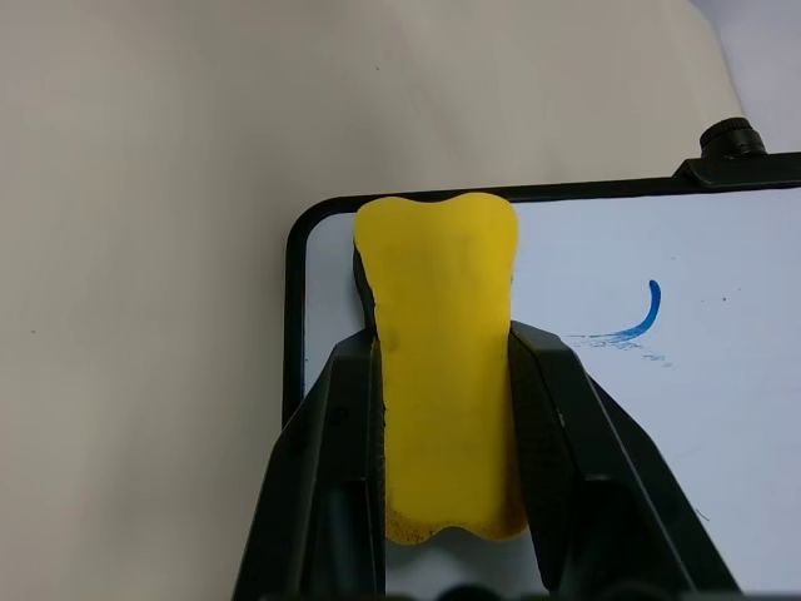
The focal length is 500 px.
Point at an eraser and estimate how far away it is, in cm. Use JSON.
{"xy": [437, 312], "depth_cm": 9.4}
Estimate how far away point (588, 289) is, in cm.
11.3
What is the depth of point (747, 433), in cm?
10.1
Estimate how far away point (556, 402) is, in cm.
7.0
